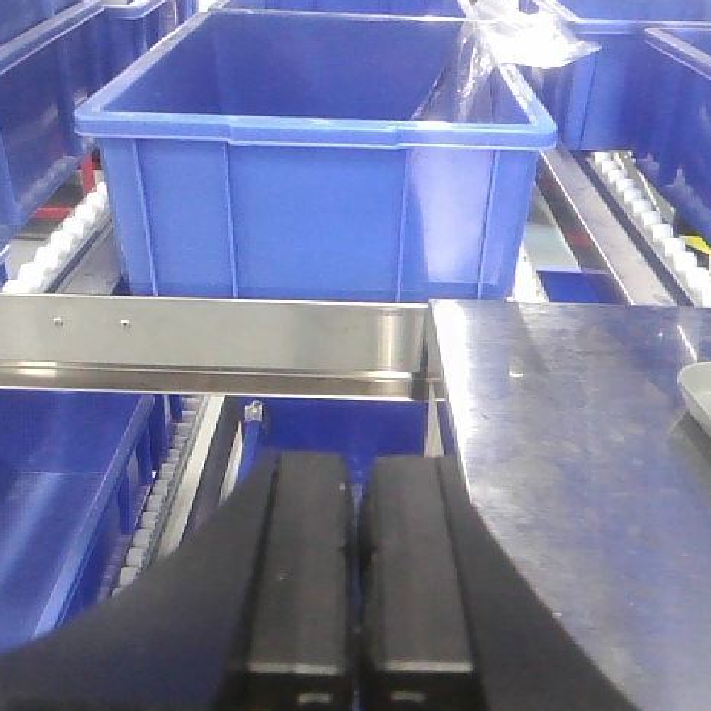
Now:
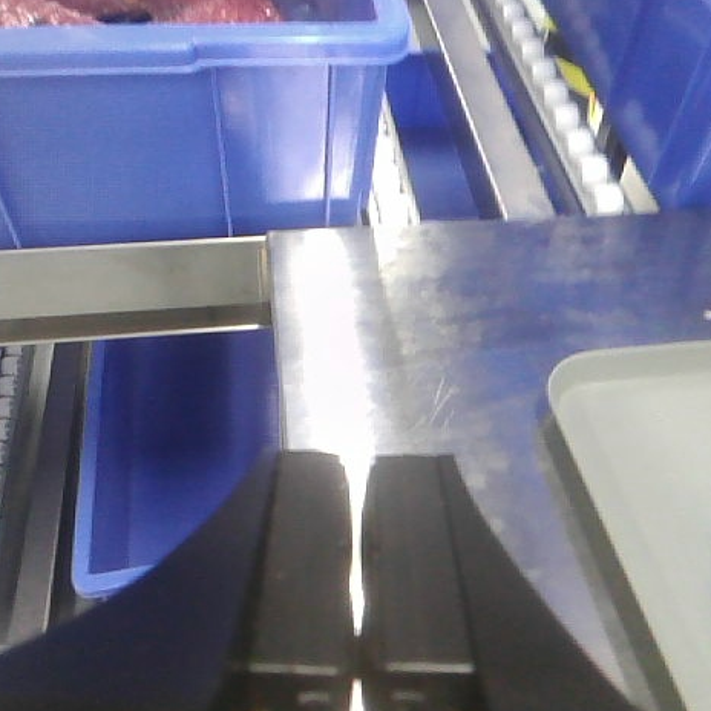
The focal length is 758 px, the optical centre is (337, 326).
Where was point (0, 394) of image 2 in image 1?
[141, 529]
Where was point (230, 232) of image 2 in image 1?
[398, 301]
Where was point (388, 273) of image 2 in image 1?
[531, 325]
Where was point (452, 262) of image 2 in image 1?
[588, 323]
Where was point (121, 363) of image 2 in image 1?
hidden
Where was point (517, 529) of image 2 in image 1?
[655, 468]
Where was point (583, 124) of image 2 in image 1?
[701, 265]
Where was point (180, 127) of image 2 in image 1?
[375, 200]
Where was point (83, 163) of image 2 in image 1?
[298, 226]
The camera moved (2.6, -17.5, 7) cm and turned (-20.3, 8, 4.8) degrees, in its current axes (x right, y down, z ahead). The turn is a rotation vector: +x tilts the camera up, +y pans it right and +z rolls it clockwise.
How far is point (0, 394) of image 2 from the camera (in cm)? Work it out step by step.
Same point in image 1: (141, 529)
Lens distortion: small
Corrected for the turn = (141, 529) rotated by (20.3, -8, -4.8) degrees = (38, 279)
Parallax in y = 279 - 394 = -115 px
Pixels from centre = 279 - 326 = -47 px
Depth = (focal length * move down - pixels from centre * move ahead) / parallax = (758 * (-17.5) - (-47) * 7) / (-115) = (-13265 - (-329)) / (-115) = -12936 / (-115) = 112.5 cm
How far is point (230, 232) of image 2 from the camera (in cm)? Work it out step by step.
Same point in image 1: (398, 301)
Lens distortion: small
Corrected for the turn = (398, 301) rotated by (20.3, -8, -4.8) degrees = (277, 16)
Parallax in y = 16 - 232 = -216 px
Pixels from centre = 16 - 326 = -310 px
Depth = (focal length * move down - pixels from centre * move ahead) / parallax = (758 * (-17.5) - (-310) * 7) / (-216) = (-13265 - (-2170)) / (-216) = -11095 / (-216) = 51.4 cm
